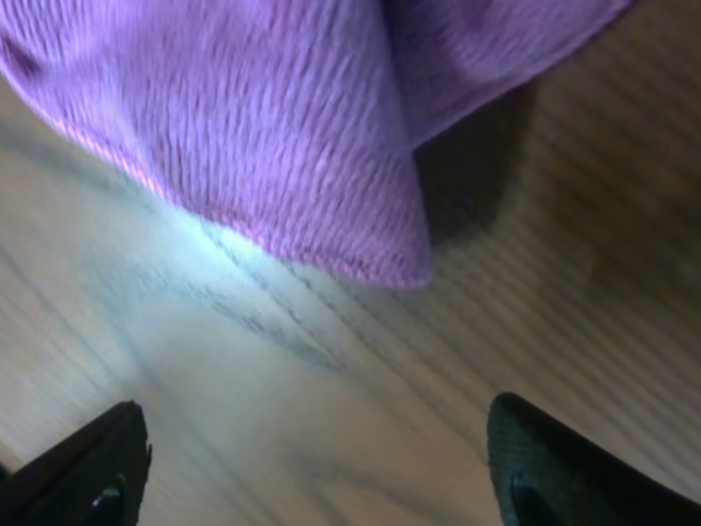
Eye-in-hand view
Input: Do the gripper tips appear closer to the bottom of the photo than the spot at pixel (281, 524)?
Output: No.
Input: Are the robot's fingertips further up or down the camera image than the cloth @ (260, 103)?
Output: In the camera image, the robot's fingertips appear further down.
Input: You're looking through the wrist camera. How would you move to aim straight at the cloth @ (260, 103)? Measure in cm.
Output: That's 0.8cm to the left and 6.2cm up.
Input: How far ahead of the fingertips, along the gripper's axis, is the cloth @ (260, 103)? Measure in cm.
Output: Still 1.0cm.
